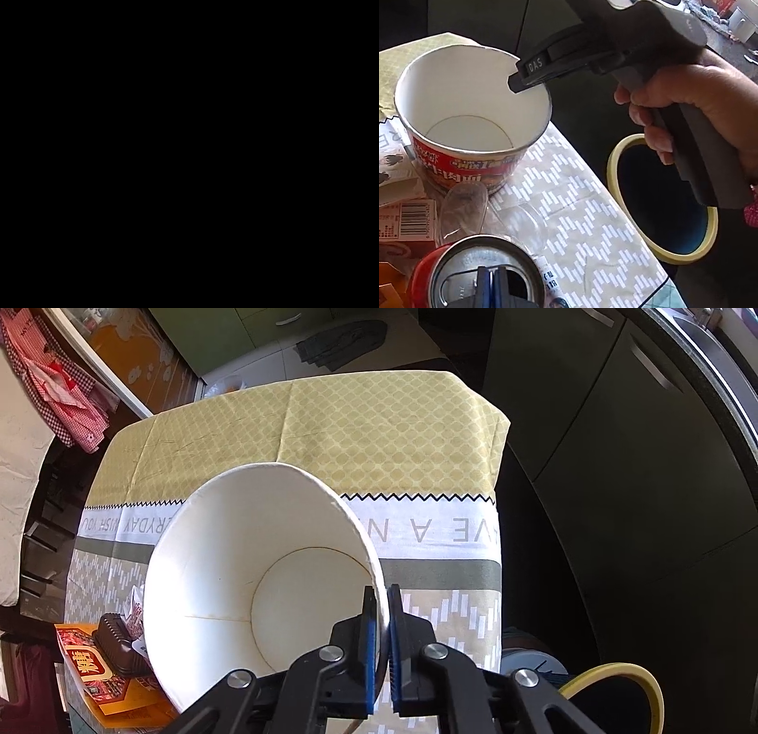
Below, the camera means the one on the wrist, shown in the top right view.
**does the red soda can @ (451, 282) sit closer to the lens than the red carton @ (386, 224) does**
Yep

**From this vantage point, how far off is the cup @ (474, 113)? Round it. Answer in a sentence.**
The camera is 32 cm from the cup @ (474, 113).

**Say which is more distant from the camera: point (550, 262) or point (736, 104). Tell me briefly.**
Point (550, 262), by depth.

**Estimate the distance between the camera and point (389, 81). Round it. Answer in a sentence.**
Point (389, 81) sits about 35 cm away.

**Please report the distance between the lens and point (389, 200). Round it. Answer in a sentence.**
The depth is 20 cm.

